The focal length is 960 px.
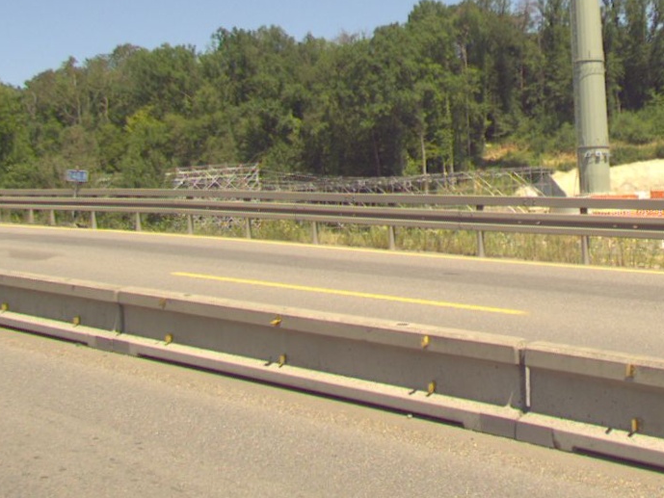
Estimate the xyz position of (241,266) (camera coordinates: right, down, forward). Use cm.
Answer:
(-130, 24, 1452)

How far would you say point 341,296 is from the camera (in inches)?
439

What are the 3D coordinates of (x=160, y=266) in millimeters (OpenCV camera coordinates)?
(-2506, 229, 14856)

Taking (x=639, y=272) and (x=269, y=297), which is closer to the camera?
(x=269, y=297)

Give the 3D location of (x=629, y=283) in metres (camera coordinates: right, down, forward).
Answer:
(3.64, 0.42, 11.50)

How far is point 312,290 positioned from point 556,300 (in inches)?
116

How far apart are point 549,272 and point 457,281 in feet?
4.99

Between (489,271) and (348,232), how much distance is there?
756 centimetres

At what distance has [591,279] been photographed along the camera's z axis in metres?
11.9

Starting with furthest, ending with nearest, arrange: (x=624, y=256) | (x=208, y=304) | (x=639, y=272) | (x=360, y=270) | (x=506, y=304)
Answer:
(x=624, y=256) > (x=360, y=270) > (x=639, y=272) > (x=208, y=304) > (x=506, y=304)

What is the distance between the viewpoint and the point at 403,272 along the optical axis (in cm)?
1326

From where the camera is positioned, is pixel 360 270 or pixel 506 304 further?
pixel 360 270

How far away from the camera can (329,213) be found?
17.5m

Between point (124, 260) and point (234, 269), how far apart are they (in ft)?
8.63

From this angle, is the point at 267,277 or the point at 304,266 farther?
the point at 304,266

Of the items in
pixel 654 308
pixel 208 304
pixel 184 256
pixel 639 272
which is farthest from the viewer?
pixel 184 256

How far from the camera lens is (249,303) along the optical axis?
35.3 feet

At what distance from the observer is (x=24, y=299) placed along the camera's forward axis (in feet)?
30.3

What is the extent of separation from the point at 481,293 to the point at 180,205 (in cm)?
1119

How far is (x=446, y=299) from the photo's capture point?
1044 cm

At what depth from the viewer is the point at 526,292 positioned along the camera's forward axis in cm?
1092

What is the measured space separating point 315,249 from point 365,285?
5.15m

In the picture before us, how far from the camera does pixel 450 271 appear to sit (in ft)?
44.5
